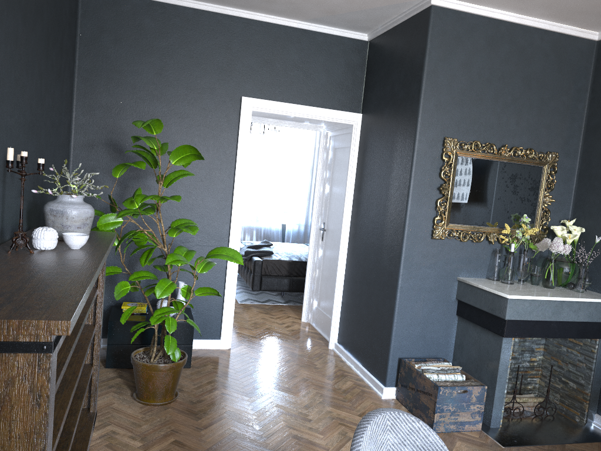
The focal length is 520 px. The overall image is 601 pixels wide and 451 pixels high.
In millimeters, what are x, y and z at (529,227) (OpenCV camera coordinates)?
(1810, -50, 4120)

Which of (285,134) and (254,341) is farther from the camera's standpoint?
(285,134)

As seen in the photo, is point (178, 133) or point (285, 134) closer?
point (178, 133)

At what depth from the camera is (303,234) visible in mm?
9680

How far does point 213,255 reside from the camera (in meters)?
3.40

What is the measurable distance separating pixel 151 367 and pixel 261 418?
0.80 metres

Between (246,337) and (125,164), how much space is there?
2.46 metres

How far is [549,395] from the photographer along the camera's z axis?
168 inches

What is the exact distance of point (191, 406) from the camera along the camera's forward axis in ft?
11.6

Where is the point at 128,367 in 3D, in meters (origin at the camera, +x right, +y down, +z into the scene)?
(-1.34, 1.05, 4.07)

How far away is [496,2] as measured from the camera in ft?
12.2

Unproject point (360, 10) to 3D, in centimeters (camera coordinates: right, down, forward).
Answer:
(48, -179, 419)

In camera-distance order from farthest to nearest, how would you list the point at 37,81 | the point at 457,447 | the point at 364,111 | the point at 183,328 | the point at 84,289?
the point at 364,111 → the point at 183,328 → the point at 457,447 → the point at 37,81 → the point at 84,289

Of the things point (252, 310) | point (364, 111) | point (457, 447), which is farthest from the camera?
point (252, 310)

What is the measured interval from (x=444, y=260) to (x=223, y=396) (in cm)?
195

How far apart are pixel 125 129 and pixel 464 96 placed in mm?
2738

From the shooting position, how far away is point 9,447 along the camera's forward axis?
1.37 meters

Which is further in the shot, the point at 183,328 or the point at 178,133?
the point at 178,133

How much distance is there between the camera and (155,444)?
301cm

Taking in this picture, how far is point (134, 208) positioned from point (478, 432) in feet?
9.06

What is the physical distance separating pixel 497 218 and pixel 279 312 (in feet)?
9.98

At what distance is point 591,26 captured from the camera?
13.2ft

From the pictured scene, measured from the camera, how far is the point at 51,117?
341 centimetres
